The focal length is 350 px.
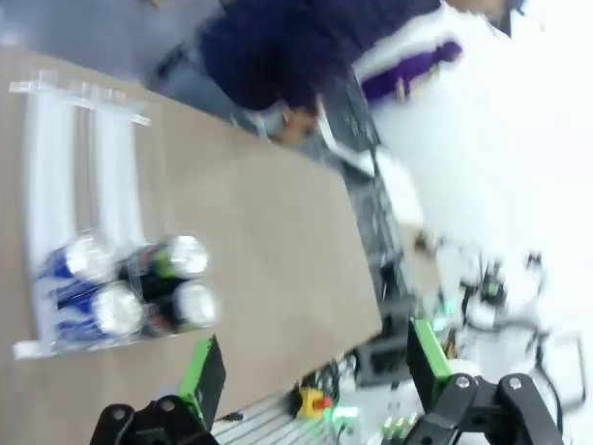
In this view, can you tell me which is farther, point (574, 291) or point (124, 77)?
point (574, 291)

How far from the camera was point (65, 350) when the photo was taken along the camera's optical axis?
340mm

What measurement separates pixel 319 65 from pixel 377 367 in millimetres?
2631

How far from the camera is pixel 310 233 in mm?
956

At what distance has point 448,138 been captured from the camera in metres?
4.182

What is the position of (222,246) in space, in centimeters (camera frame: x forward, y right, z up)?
(65.3, -13.9, -4.4)

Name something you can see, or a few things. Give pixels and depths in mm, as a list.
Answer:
- dispenser (71, 155): 426 mm

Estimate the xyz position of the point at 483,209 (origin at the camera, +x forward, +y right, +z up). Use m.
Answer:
(3.866, 2.268, 0.165)

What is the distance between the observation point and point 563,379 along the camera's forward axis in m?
2.986

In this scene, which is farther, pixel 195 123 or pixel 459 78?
pixel 459 78

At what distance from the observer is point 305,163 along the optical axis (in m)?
1.075

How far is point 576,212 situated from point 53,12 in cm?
506.3

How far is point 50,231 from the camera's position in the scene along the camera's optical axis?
1.214ft

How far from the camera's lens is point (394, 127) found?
181.36 inches

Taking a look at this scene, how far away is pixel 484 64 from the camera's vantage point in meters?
3.907

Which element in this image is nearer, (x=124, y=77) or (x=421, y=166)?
(x=124, y=77)

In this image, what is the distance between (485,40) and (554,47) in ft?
3.332

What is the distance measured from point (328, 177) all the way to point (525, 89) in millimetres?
4026
